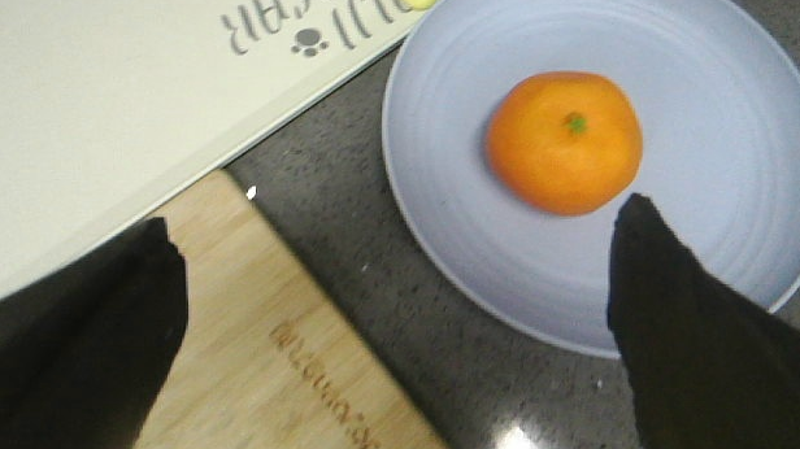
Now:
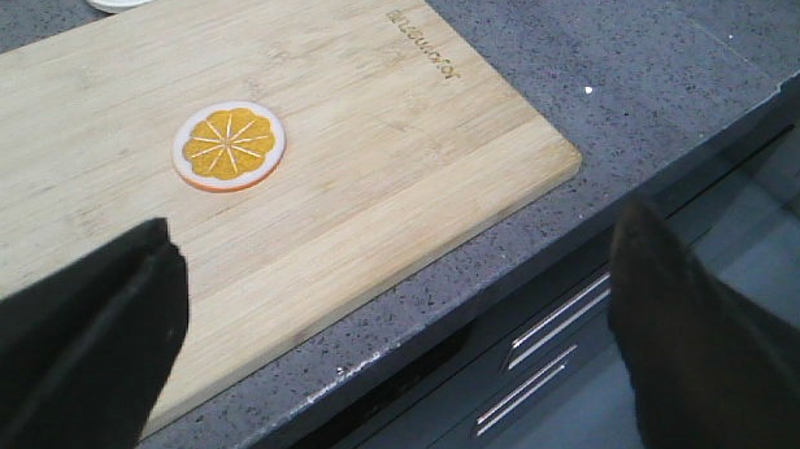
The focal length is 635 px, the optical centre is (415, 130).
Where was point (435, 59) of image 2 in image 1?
[343, 413]
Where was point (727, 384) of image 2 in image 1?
on the gripper
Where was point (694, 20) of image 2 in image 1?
hidden
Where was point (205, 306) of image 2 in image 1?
out of view
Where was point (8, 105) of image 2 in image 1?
out of view
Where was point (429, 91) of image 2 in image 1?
out of view
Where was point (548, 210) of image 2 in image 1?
out of view
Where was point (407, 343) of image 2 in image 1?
out of view
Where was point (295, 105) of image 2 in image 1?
out of view
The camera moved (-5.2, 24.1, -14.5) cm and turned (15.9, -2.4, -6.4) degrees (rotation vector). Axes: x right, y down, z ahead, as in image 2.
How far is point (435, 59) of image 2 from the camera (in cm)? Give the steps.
Match in image 1: (343, 413)
Lens distortion: small
Without the rotation = (343, 413) rotated by (-15.9, 2.4, 6.4) degrees = (311, 647)
Shift in y = 647 - 59 = 588 px
Pixels from centre = 647 - 130 = 517 px
Depth = (focal length × move down - pixels from centre × move ahead) / shift = (635 × 24.1 - 517 × (-14.5)) / 588 = (15303.5 - (-7496.5)) / 588 = 22800 / 588 = 38.8 cm
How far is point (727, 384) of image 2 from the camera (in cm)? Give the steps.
Match in image 1: it moves with the camera, so can't triangulate
Depth by eye ≈ 7.5 cm
